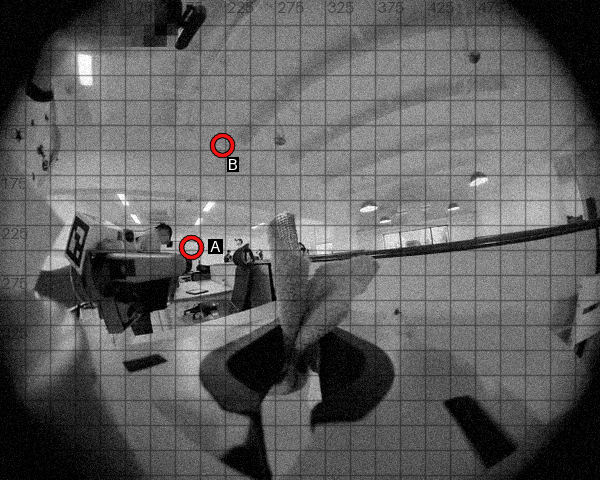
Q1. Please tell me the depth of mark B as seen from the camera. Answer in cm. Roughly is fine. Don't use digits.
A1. two hundred twenty-one centimetres

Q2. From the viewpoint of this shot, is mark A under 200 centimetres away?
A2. no

